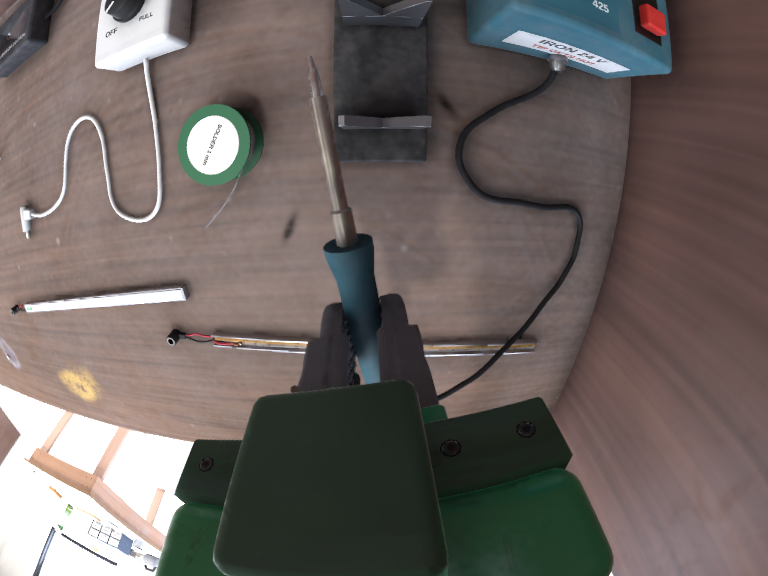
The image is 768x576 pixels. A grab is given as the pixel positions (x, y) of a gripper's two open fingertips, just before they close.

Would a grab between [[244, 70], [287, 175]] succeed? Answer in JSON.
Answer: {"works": false, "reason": "slips"}

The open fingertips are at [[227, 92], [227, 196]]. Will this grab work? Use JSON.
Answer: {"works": true}

